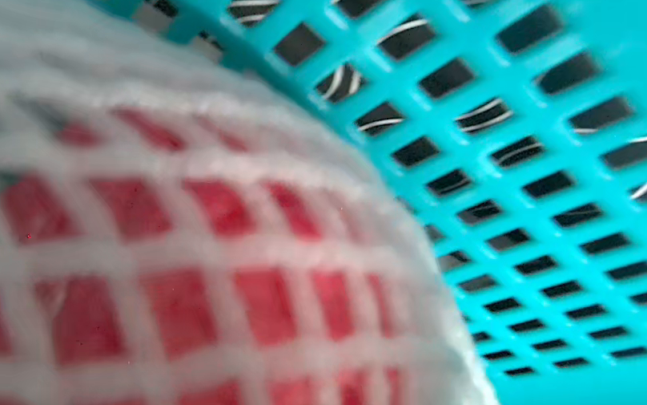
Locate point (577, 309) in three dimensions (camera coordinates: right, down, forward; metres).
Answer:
(0.058, 0.023, 0.147)

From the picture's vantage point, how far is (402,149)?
0.112 m

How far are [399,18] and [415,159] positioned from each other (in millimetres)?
31

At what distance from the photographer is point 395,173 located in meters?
0.115

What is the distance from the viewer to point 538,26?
0.092 metres

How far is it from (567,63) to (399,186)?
0.036 meters

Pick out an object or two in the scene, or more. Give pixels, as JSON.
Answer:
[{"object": "white foam net", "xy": [155, 320]}]

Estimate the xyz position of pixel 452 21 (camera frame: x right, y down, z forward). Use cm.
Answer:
(1.9, -2.7, 9.0)

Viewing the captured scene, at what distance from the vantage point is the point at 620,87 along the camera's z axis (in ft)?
0.320

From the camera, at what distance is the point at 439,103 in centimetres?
10.3

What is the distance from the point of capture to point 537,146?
4.33 inches

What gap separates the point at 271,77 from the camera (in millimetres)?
98

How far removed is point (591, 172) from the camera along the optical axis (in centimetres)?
11.1

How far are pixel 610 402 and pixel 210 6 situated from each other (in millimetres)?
148
